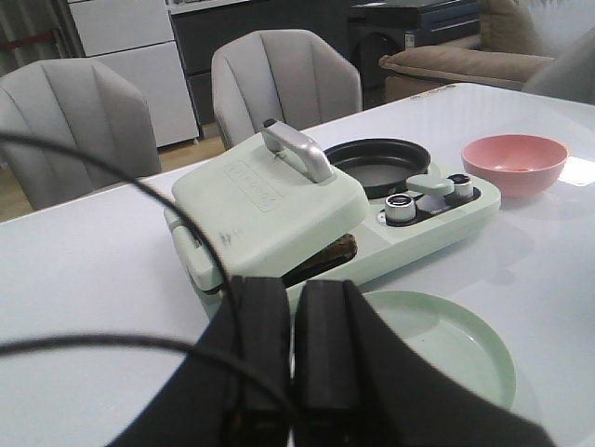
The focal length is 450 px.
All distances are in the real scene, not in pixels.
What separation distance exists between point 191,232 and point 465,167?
38.2cm

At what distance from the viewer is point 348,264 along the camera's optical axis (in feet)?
1.510

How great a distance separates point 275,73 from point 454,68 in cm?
69.6

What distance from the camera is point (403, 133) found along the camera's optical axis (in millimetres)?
921

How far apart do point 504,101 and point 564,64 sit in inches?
6.77

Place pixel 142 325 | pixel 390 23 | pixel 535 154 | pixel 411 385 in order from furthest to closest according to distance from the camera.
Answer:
pixel 390 23
pixel 535 154
pixel 142 325
pixel 411 385

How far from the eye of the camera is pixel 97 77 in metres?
1.611

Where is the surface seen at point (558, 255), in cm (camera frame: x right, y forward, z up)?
(29.3, 51.8, -5.9)

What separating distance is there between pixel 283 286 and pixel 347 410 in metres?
0.038

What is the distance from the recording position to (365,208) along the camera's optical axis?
0.453 meters

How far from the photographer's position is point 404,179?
618 mm

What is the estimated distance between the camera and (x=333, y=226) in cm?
43.7

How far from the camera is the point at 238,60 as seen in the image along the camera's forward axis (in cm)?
141.1

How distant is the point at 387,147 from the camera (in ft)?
2.251

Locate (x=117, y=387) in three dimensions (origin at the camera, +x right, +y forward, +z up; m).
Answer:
(-0.173, 0.441, -0.177)

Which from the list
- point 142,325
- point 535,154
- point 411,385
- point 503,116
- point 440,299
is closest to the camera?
point 411,385

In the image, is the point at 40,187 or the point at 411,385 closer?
the point at 411,385

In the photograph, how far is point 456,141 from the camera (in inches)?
33.43

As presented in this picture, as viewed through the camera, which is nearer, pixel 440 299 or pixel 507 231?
pixel 440 299

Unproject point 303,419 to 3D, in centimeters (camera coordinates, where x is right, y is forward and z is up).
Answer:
(0.1, 7.9, -3.7)

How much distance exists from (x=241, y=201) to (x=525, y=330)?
30.9 centimetres

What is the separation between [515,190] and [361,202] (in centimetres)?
27.0

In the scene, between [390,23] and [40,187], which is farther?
[390,23]
